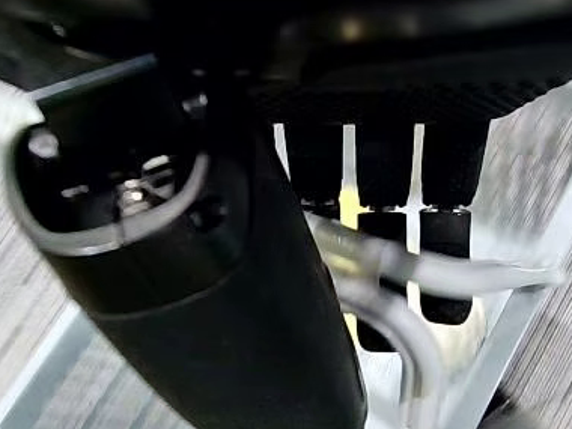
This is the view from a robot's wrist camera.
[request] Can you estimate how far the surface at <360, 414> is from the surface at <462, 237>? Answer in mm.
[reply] They're about 57 millimeters apart.
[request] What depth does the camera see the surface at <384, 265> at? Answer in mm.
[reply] Close to 106 millimeters.
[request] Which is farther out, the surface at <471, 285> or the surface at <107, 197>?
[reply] I'd go with the surface at <471, 285>.
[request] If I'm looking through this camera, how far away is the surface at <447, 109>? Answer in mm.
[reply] 69 millimeters.
